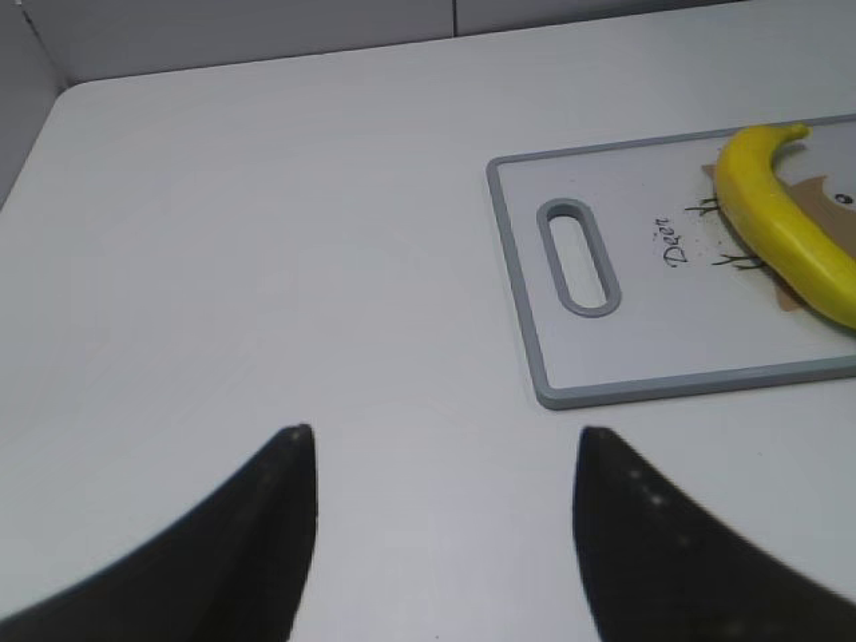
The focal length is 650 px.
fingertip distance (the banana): 0.377 m
